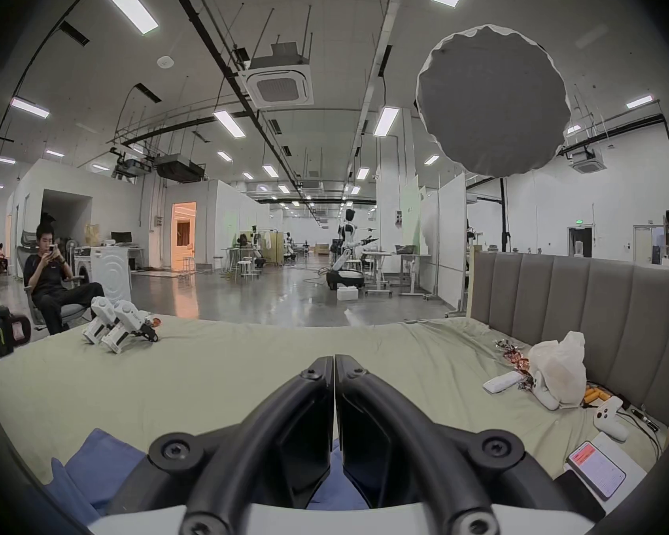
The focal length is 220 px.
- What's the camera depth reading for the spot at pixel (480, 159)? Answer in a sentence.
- Along the camera's viewing axis, the spot at pixel (480, 159) is 0.939 m out.
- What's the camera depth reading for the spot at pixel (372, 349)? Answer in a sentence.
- Along the camera's viewing axis, the spot at pixel (372, 349) is 0.778 m out.
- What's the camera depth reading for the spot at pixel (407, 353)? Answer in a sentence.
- Along the camera's viewing axis, the spot at pixel (407, 353) is 0.724 m out.
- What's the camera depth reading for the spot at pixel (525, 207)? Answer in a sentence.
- Along the camera's viewing axis, the spot at pixel (525, 207) is 5.841 m out.
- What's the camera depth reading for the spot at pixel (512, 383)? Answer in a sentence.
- Along the camera's viewing axis, the spot at pixel (512, 383) is 0.434 m out.
